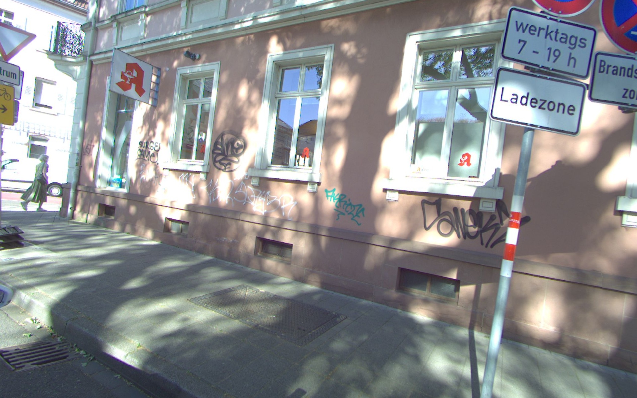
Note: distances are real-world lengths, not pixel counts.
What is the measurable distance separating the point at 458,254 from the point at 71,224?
9063mm

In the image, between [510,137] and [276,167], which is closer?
[510,137]

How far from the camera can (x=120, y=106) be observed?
8.70 m

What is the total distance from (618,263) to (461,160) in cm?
208

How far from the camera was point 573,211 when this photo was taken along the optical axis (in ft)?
11.6

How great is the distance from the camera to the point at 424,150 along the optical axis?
16.3ft

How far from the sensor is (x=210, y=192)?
6.35 m

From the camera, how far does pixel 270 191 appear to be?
5.61 meters

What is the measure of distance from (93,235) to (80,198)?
235cm

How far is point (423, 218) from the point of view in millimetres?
4322

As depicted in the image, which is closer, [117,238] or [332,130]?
[332,130]

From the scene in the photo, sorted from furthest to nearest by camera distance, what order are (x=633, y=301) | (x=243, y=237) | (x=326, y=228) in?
(x=243, y=237), (x=326, y=228), (x=633, y=301)

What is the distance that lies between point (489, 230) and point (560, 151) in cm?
107

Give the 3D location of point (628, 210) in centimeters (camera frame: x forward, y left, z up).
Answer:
(327, -308, -2)

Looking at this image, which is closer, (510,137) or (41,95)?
(510,137)

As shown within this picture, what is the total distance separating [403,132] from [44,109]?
31.8 meters

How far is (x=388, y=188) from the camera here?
452 centimetres

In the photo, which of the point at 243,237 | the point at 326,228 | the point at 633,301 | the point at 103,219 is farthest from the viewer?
the point at 103,219

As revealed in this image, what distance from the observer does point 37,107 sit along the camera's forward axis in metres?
25.5

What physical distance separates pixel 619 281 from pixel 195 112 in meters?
7.80

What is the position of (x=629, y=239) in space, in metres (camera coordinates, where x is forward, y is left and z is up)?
(3.31, -3.13, -0.30)

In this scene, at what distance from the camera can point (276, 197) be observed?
18.2 ft

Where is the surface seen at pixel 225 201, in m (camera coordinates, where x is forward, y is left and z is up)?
(6.12, 1.76, 0.12)
